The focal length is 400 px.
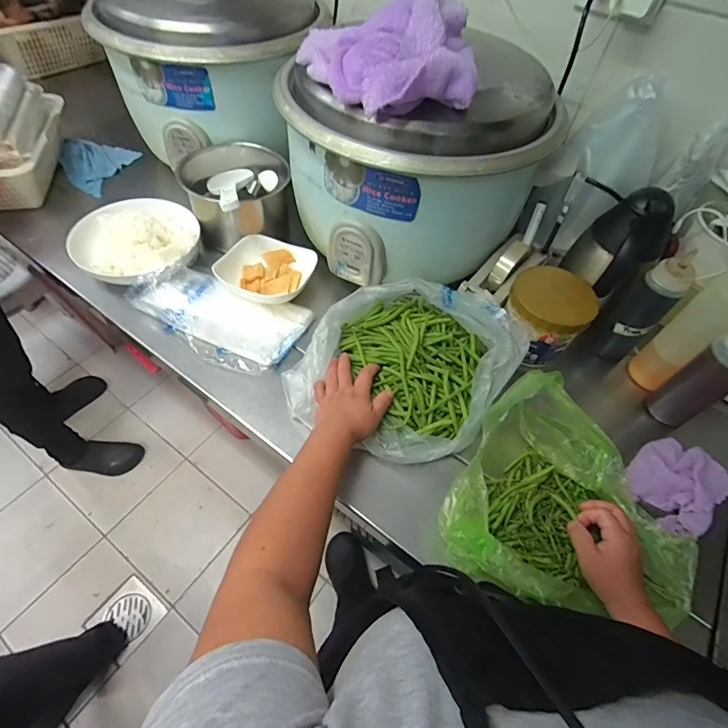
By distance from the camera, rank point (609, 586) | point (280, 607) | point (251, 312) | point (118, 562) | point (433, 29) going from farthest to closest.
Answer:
point (118, 562), point (251, 312), point (433, 29), point (609, 586), point (280, 607)

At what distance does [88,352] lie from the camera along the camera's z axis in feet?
5.03

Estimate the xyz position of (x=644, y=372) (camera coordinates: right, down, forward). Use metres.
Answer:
(0.447, 0.013, 0.638)

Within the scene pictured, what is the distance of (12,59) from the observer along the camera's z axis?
1.03 metres

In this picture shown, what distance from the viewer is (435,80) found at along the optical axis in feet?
1.52

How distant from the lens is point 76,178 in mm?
851

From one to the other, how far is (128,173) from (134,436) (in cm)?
86.1

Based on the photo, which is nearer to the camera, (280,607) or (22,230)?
(280,607)

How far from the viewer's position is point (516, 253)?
2.164ft

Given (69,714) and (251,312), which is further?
(69,714)

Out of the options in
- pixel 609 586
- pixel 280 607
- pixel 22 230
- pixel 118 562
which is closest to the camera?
pixel 280 607

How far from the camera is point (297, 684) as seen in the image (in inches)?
8.49

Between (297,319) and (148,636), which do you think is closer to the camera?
(297,319)

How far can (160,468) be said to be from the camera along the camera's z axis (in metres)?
1.31

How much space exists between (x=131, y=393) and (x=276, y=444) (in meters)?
1.16

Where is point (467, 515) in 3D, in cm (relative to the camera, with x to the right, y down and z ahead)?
(12.0, 17.6, 46.5)

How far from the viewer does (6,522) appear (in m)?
1.20

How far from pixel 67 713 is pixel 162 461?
63.1 cm

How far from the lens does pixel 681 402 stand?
0.57 m

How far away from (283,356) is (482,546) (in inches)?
14.70

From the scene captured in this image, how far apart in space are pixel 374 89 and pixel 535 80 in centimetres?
29.1

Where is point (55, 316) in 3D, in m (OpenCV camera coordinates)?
(-1.261, -0.196, 1.641)

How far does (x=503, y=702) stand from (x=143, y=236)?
76.3 centimetres
